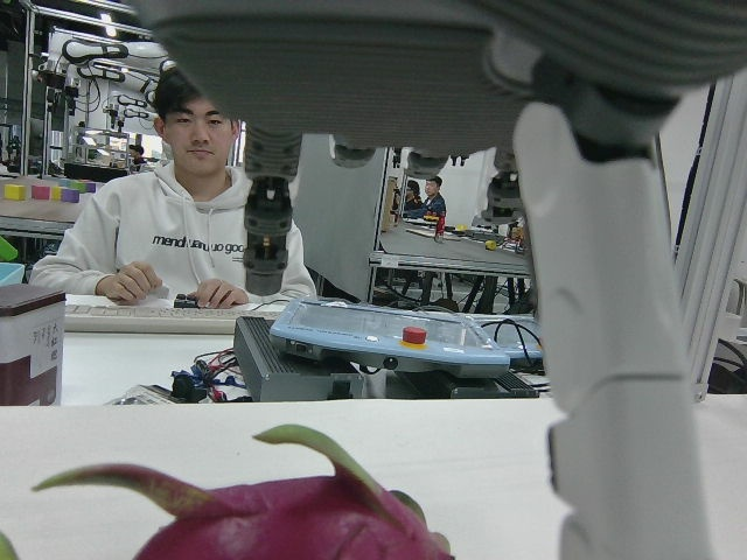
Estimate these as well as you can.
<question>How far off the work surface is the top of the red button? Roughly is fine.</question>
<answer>It reaches 32 mm.</answer>
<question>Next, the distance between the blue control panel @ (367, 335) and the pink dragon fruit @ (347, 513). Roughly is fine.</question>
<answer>I'd say 499 mm.</answer>
